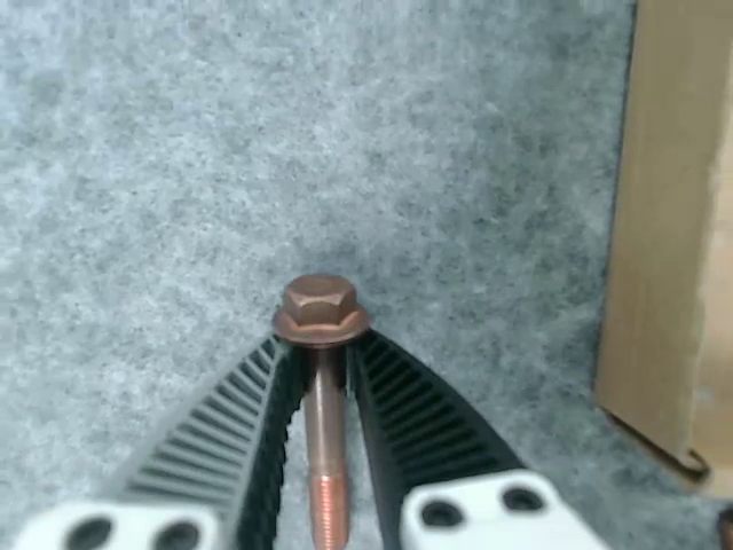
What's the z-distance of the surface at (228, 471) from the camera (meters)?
0.082 m, roughly.
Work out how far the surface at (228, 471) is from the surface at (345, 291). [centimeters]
~4.4 cm
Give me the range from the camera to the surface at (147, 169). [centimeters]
Its depth is about 13.4 cm.
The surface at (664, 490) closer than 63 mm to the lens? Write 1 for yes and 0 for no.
0
